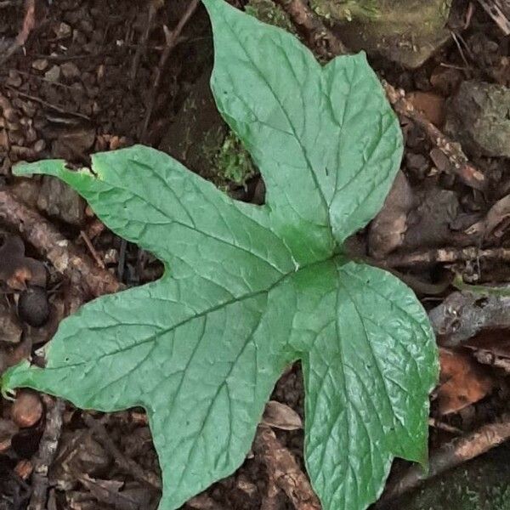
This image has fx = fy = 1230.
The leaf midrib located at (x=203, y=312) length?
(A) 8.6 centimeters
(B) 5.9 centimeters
A
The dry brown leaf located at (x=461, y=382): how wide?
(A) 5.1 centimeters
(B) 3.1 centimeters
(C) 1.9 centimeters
C
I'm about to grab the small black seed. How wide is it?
1.1 centimeters.
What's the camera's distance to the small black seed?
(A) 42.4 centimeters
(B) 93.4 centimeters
A
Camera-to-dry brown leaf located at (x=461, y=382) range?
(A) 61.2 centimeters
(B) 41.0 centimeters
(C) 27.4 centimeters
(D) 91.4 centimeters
B
